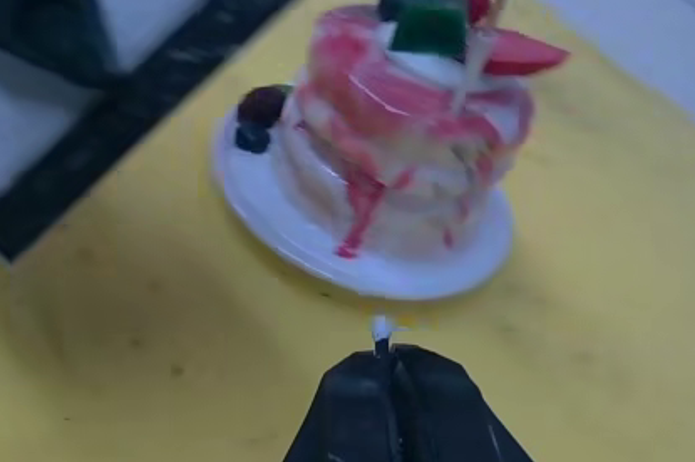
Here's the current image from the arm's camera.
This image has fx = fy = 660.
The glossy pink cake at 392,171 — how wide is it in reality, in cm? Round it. Approximately 8 cm.
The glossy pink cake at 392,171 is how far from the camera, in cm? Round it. Approximately 21 cm.
